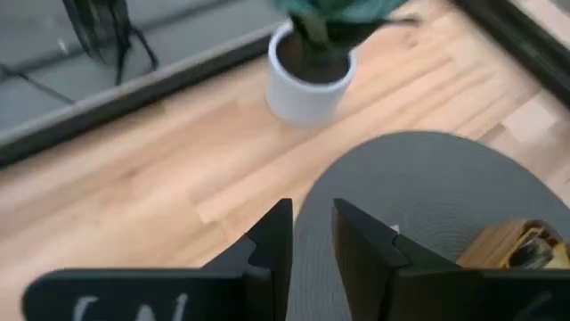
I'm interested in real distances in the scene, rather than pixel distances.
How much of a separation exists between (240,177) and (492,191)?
30.4 cm

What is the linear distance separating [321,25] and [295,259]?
213mm

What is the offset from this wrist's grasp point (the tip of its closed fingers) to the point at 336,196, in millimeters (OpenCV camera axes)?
(44, 18, 211)

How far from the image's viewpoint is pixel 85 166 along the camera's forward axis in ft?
0.989

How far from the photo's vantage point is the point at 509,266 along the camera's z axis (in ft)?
0.815

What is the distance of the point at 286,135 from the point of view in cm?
34.5

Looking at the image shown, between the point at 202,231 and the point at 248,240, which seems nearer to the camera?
the point at 248,240

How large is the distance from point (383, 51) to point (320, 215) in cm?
26.6

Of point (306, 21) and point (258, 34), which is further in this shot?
point (258, 34)

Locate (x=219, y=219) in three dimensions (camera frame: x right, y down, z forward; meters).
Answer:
(-0.070, 0.058, 0.298)

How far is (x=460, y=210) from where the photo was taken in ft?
1.089

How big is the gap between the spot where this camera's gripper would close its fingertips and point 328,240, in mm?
203

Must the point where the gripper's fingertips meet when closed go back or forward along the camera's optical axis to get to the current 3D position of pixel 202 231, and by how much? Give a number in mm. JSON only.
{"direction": "forward", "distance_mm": 181}

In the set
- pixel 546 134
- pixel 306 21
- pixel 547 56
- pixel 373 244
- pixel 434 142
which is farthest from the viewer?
pixel 547 56

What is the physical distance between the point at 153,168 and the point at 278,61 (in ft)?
0.574

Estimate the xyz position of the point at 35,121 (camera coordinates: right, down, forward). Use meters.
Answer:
(-0.271, -0.044, 0.306)

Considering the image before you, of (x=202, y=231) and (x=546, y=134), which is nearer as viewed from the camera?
(x=202, y=231)

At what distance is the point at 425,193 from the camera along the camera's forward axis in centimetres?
33.5

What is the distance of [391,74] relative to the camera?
1.323ft

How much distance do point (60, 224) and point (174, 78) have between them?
19.1 centimetres

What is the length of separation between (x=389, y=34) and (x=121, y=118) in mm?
388

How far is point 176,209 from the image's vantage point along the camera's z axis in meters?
0.296

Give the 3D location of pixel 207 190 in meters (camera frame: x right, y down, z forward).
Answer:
(-0.085, 0.029, 0.308)

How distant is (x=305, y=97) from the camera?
11.67 inches

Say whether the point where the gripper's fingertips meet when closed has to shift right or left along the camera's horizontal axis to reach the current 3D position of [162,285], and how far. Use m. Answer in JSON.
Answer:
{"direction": "left", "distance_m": 0.025}

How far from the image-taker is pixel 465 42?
449 mm

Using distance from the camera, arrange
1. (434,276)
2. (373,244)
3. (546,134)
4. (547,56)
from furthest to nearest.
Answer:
(547,56) > (546,134) > (373,244) > (434,276)
